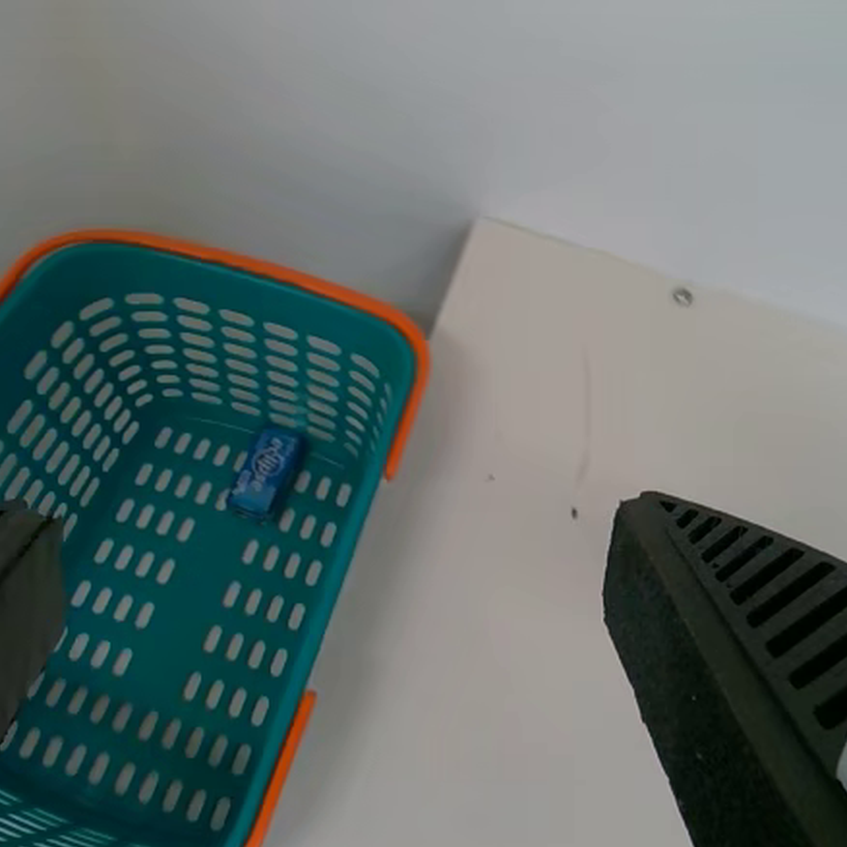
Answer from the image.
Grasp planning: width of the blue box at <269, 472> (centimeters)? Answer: approx. 4.1 centimeters
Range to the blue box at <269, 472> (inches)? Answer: approx. 24.3 inches
